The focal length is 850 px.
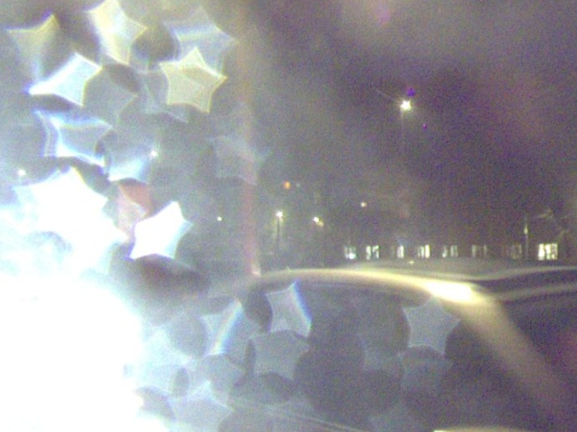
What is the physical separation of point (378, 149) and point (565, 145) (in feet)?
55.1

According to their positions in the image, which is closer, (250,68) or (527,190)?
(250,68)

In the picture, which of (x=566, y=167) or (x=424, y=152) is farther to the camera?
(x=424, y=152)

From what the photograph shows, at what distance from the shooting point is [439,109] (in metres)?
61.2

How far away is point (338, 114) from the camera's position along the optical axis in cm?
7683

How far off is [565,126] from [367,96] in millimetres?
16023

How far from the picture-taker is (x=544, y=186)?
61491 millimetres

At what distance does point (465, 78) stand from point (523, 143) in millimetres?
7126

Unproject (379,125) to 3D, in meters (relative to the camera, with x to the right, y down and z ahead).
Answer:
(7.33, -7.02, 68.55)

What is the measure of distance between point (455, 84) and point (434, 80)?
2.05 meters

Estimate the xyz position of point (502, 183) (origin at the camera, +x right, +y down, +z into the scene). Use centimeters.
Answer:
(1561, -232, 6086)

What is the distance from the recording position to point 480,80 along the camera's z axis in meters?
60.3

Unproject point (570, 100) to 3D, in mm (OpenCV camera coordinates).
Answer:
(21412, -8642, 62457)

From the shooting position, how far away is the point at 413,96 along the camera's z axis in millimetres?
64367

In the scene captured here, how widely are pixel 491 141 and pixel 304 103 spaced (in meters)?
18.0

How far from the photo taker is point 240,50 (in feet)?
27.9

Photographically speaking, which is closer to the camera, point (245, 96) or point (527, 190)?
point (245, 96)

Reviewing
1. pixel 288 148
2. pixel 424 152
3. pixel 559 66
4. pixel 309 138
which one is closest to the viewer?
pixel 559 66

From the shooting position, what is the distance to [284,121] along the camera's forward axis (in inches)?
3057

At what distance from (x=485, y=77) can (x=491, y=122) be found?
3467 millimetres

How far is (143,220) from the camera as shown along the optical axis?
31.9 meters

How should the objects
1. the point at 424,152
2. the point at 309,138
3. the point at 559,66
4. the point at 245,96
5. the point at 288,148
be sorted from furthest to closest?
the point at 288,148, the point at 309,138, the point at 424,152, the point at 559,66, the point at 245,96

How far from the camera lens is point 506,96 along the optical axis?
59.5m
